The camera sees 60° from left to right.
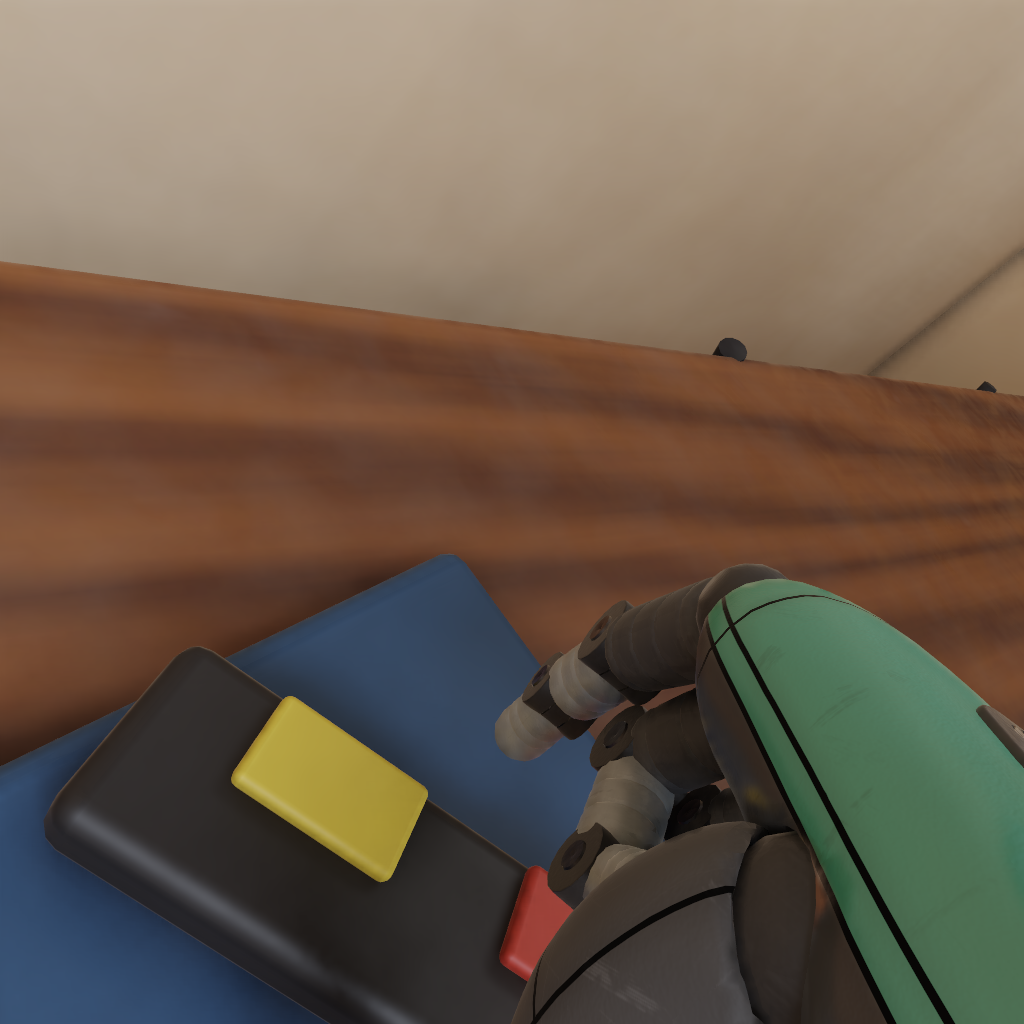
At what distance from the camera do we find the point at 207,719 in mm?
190

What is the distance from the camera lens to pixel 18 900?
168mm

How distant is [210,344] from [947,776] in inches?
11.37

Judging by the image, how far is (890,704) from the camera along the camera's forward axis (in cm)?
9.9

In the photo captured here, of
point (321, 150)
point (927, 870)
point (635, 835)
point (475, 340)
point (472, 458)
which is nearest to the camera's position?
point (927, 870)

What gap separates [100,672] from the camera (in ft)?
0.754

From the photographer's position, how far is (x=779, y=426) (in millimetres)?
556

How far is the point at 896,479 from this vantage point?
0.616m

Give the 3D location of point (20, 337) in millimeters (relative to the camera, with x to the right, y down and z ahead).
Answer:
(-152, -54, 274)

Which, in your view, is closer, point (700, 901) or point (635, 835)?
point (700, 901)

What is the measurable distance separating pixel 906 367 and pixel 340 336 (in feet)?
4.156

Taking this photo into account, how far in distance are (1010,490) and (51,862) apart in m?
0.772

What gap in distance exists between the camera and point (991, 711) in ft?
0.339

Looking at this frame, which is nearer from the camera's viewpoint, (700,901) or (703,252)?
(700,901)

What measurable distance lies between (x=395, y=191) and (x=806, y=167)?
0.443 meters

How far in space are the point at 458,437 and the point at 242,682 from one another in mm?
187

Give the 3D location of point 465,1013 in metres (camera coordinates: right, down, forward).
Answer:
(-0.010, 0.103, 0.183)

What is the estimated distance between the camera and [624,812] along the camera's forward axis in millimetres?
165

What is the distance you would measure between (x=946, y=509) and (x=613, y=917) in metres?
0.621

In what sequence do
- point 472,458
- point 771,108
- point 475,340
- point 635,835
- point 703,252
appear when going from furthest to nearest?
point 703,252, point 771,108, point 475,340, point 472,458, point 635,835

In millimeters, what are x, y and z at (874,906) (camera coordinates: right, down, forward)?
(32, 35, 79)

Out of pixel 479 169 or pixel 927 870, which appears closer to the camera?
pixel 927 870

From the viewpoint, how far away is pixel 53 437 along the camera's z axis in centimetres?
26.1
